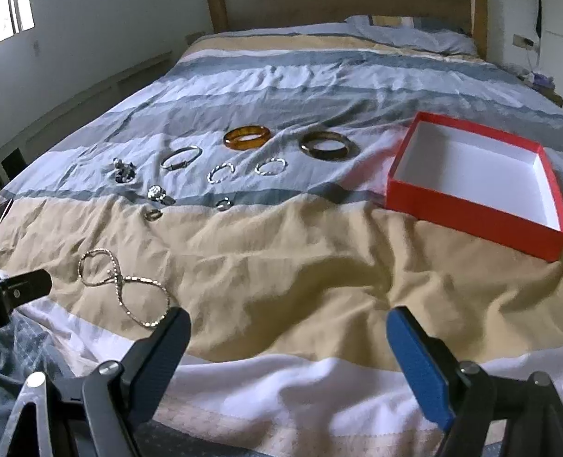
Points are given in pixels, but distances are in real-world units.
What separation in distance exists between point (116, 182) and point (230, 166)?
20.2 centimetres

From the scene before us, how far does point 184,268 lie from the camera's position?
23.3cm

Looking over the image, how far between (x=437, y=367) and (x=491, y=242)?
0.731ft

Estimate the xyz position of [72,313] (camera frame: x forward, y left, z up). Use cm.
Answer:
(22.4, 21.5, -8.7)

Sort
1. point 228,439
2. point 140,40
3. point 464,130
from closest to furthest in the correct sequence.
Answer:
point 228,439 < point 464,130 < point 140,40

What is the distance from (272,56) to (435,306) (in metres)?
1.219

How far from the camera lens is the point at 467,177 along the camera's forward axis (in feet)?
0.984

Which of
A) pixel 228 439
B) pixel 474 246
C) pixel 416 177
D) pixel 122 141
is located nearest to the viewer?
pixel 228 439

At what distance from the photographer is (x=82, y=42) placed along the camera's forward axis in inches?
41.97

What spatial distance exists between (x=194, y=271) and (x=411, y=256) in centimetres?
18.4

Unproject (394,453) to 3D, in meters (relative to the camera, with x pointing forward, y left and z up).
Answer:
(0.114, -0.063, -0.127)

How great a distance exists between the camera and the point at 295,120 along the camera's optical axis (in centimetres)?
46.0

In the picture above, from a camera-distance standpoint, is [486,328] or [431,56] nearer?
[486,328]

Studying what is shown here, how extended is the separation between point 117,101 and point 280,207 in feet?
5.810

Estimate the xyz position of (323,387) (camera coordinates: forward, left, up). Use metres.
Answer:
(0.150, -0.025, -0.095)

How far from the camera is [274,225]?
0.265m

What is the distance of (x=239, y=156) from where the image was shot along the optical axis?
1.294 feet

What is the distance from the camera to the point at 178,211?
32.2 cm

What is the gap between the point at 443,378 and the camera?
6.3cm

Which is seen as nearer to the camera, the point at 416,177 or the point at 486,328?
the point at 486,328

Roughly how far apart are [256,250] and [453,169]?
0.886 feet

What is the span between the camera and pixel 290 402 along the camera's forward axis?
5.52 inches

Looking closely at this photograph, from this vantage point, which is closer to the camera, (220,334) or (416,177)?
(220,334)
